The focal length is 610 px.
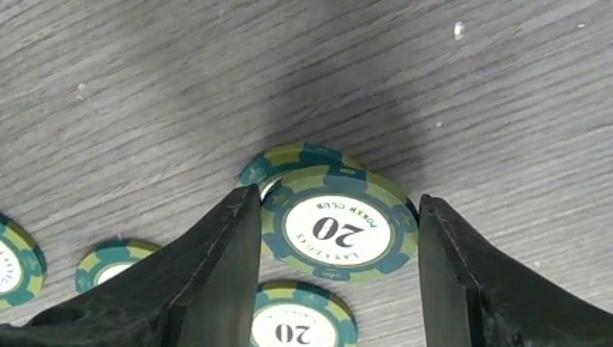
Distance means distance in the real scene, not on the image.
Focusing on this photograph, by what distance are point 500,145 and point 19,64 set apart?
12.1 cm

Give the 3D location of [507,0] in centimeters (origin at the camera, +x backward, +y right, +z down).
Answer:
(-12.7, 4.4, -3.8)

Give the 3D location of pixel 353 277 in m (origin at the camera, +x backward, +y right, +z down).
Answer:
(-0.167, 0.013, 0.028)

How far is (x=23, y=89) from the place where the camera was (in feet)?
0.52

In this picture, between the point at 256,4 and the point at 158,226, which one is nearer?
the point at 256,4

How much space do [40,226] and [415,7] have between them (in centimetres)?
12.6

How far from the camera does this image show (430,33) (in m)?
0.13

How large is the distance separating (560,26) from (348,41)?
47 millimetres

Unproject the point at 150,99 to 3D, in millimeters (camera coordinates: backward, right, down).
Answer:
(-155, -39, -19)

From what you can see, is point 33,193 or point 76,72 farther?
point 33,193

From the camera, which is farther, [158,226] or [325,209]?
[158,226]

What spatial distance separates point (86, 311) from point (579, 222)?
0.13 metres

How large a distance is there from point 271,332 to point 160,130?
0.245 feet

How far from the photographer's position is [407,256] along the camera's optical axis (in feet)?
0.52

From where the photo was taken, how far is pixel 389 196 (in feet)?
0.49

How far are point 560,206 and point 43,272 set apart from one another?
15.3 cm

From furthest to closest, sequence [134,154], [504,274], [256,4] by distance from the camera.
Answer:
[134,154] > [256,4] > [504,274]

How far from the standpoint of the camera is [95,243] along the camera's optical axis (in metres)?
0.19

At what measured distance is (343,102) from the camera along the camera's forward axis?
0.15m

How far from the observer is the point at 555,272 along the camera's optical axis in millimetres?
169

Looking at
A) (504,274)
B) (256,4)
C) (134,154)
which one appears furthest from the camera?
(134,154)

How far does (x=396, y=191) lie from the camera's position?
0.15 m

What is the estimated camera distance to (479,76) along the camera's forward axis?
13.8 centimetres
